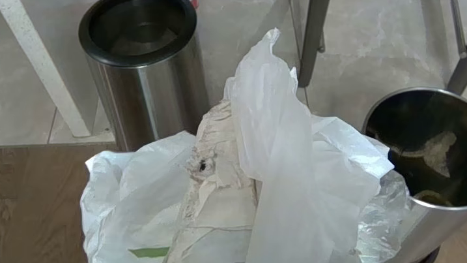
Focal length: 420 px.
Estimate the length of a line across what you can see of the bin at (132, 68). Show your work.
Physical span ≈ 19.1 cm
Edge pixels: (95, 79), (199, 49)
Apparent span = √((199 - 95)² + (79 - 49)²) = 108 px
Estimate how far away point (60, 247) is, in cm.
83.8
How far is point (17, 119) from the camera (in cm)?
102.4
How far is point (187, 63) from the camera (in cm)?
74.1
